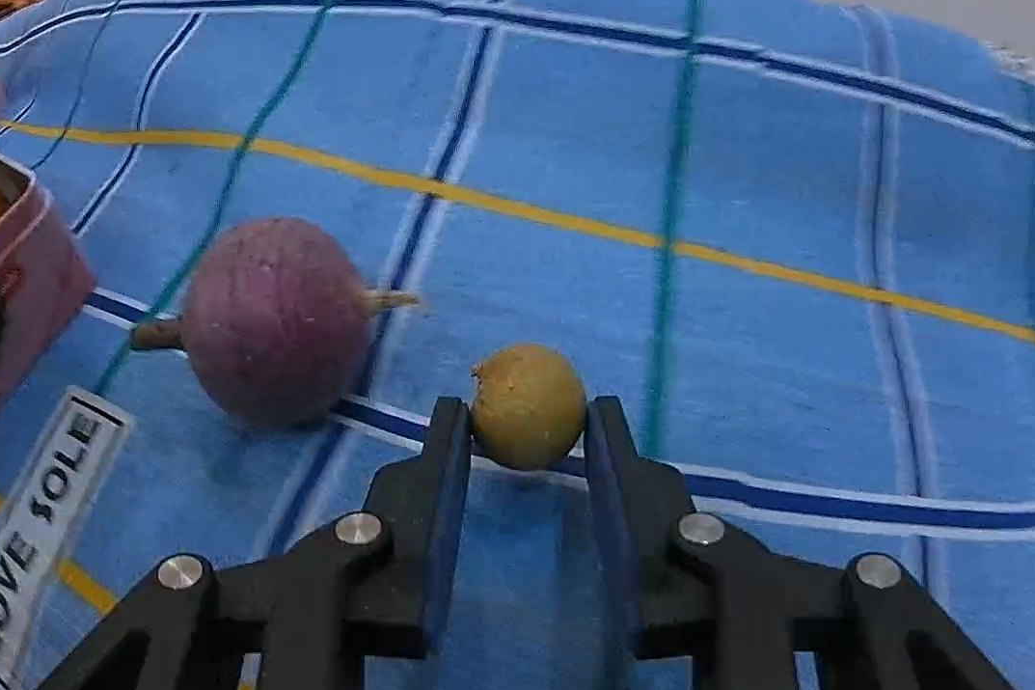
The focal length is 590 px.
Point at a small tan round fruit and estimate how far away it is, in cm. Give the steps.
Location: (528, 405)
Opposite edges: (528, 344), (528, 469)
Span in pixels = 469 − 344 = 125 px
Physical span ≈ 2.5 cm
Distance from the camera = focal length × physical span / span in pixels = 590 × 2.5 / 125 = 11.8 cm
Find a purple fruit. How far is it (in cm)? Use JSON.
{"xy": [276, 318], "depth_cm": 11.6}
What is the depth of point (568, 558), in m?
0.12
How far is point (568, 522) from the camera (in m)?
0.12
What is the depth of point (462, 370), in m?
0.15
